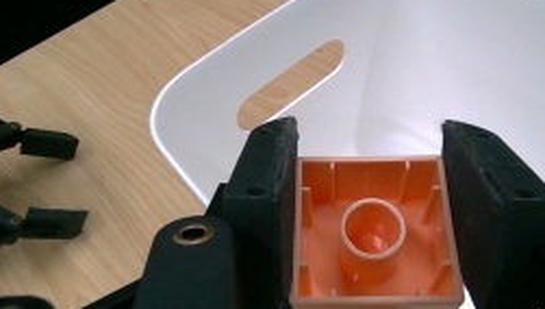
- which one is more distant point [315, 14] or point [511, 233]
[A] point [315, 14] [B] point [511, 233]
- [A] point [315, 14]
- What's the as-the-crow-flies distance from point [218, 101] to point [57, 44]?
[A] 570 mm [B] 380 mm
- [B] 380 mm
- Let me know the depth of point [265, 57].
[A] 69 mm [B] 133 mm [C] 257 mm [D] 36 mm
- [C] 257 mm
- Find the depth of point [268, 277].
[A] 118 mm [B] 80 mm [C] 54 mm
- [B] 80 mm
